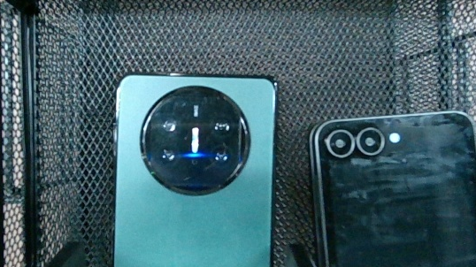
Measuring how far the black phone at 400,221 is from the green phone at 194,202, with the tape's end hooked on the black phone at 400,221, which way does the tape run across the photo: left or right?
Left
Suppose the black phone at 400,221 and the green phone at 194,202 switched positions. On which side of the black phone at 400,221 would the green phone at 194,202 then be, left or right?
Right
